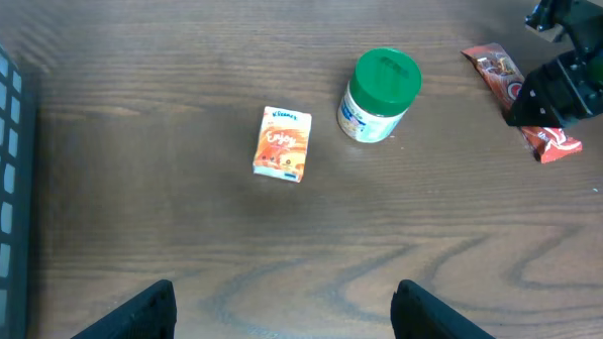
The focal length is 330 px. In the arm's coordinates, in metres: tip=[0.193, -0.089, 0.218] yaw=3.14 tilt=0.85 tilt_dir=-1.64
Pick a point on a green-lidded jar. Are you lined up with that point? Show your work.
Green-lidded jar: at (384, 86)
Spot straight below the gripper: (261, 311)
Gap right in the picture ≈ 0.108 m
Gap up in the picture ≈ 0.197 m
Picture right, in the arm's axes = (cos(yaw), sin(yaw)) = (cos(3.14), sin(3.14)) = (-1.000, 0.002)
Picture up, in the arm's axes = (-sin(yaw), cos(yaw)) = (-0.002, -1.000)
Move = gap right × picture right + gap up × picture up = 0.108 × (-1.000, 0.002) + 0.197 × (-0.002, -1.000) = (-0.108, -0.197) m
Target = tip + move = (0.193, -0.089) + (-0.108, -0.197) = (0.085, -0.286) m
Length of the move = √((-0.108)² + (-0.197)²) = 0.225 m
Lined up (within 0.02 m)? 0.225 ≥ 0.02, so no
